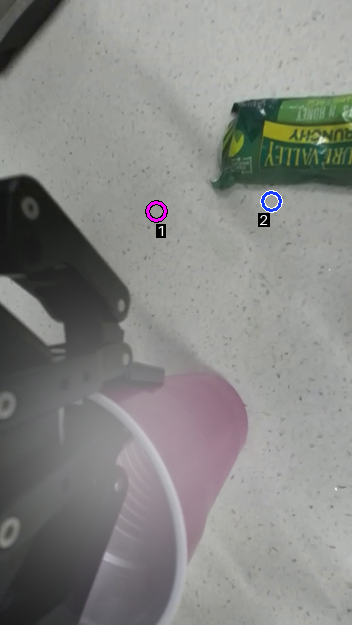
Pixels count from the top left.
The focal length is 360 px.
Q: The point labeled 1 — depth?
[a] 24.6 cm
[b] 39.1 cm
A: a
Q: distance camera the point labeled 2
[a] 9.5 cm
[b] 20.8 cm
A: b
